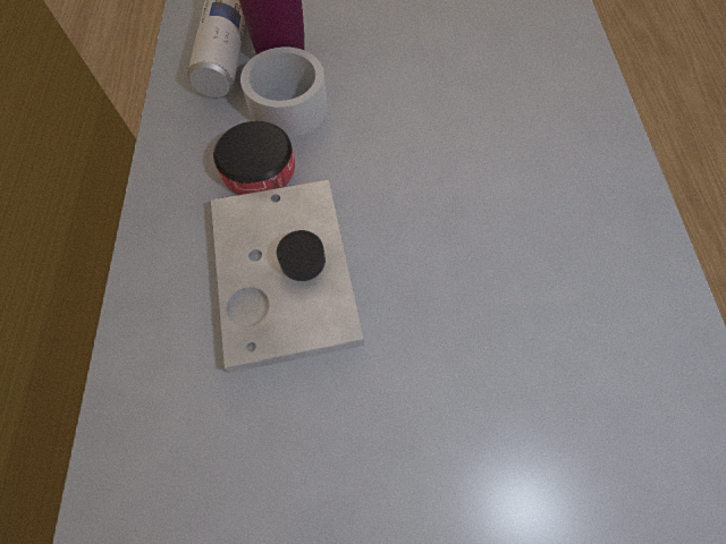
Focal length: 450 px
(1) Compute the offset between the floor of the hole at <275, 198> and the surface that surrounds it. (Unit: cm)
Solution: 1.0 cm
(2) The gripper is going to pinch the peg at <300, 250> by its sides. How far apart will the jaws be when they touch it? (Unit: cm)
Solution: 4.5 cm
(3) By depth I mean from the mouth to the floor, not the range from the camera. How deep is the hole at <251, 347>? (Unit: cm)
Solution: 0.7 cm
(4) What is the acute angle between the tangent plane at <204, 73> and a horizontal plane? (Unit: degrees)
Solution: 88 deg
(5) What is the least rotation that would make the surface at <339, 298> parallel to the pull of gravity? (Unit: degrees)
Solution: 90 deg
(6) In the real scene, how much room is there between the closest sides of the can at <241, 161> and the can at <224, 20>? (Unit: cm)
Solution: 7.1 cm
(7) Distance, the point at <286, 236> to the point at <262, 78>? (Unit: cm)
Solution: 23.6 cm
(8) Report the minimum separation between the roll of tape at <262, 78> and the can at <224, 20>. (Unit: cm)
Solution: 1.9 cm
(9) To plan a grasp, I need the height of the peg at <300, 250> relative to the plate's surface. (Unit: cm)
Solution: 2.1 cm
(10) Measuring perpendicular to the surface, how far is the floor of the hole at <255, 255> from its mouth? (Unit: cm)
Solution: 0.8 cm
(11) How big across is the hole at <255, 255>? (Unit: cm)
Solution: 1.3 cm
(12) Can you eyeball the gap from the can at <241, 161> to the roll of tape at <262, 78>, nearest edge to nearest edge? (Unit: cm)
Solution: 0.8 cm
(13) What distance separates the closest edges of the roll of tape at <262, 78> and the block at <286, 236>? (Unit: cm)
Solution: 8.5 cm
